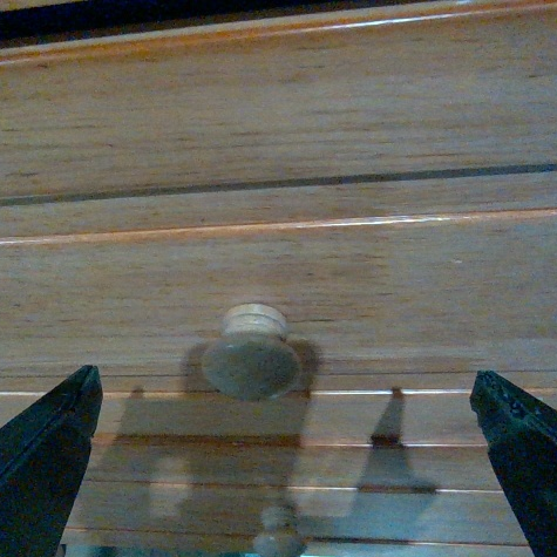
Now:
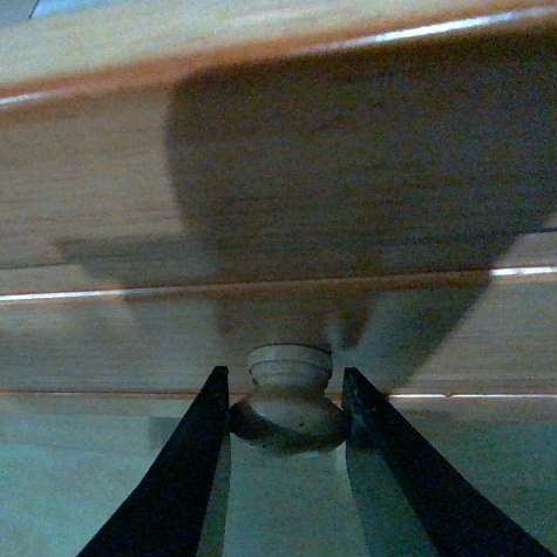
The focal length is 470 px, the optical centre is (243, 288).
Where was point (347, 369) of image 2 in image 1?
on the gripper
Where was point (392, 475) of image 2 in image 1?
on the gripper
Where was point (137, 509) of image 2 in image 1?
on the gripper
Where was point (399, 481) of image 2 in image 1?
on the gripper
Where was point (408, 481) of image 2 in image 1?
on the gripper
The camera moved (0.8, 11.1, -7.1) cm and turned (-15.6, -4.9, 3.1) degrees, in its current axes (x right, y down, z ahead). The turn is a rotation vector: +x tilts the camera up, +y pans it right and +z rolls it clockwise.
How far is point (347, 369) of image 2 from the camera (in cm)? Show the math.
Same point in image 1: it moves with the camera, so can't triangulate
Depth ≈ 8.7 cm
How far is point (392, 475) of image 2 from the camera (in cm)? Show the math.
Same point in image 1: it moves with the camera, so can't triangulate
Depth ≈ 7.2 cm
